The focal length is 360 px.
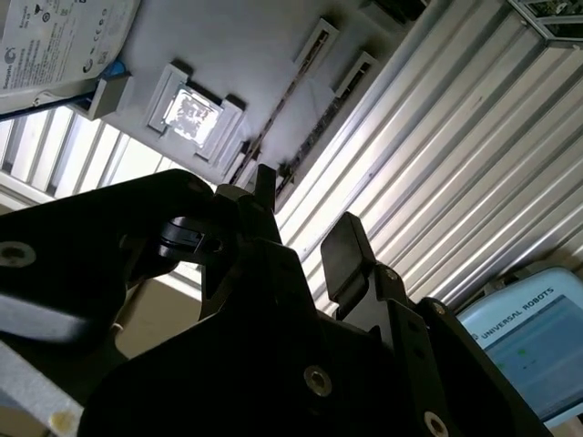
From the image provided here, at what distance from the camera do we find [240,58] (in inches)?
10.58

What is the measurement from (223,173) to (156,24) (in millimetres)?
121

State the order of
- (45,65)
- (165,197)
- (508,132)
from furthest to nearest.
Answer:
1. (508,132)
2. (45,65)
3. (165,197)

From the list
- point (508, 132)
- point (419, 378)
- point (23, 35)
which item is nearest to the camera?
point (419, 378)

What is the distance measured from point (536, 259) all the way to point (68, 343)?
0.411 meters

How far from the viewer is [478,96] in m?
0.285

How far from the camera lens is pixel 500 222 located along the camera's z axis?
338 mm

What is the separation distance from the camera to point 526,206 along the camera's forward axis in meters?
0.330

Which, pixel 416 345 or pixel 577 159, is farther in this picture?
pixel 577 159

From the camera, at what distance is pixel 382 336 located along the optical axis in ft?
0.296

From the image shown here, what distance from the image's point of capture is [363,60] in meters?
0.249

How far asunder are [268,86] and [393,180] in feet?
0.445

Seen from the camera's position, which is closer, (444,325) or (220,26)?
(444,325)

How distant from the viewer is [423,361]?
79mm

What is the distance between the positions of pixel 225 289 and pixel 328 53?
0.732 ft

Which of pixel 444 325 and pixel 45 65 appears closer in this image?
pixel 444 325

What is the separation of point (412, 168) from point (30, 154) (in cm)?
33.9

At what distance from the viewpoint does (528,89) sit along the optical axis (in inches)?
11.07

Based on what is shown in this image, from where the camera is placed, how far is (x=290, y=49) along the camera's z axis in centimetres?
26.5

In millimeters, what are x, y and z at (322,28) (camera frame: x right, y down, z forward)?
(21, -127, 241)

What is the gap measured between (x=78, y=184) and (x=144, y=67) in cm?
13.2

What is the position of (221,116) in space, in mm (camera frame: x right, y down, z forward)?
(-54, -79, 280)

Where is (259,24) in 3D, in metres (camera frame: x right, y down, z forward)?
(-0.023, -0.139, 0.257)
